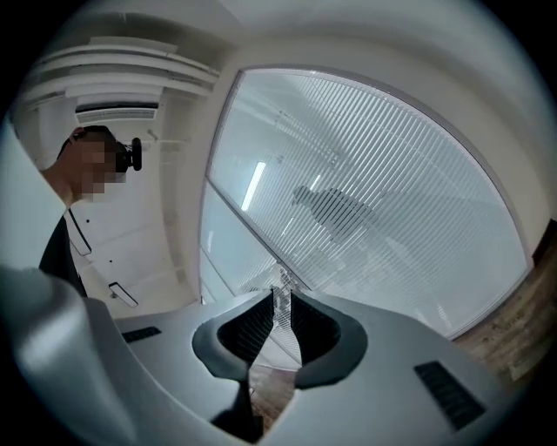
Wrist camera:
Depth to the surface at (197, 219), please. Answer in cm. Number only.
143.3
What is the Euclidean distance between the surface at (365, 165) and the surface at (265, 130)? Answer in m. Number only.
0.563
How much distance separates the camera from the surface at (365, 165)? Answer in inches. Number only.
17.9
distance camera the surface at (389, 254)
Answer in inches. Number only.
18.6
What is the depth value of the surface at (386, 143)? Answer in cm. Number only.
38.0
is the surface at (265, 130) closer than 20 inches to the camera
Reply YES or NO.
NO
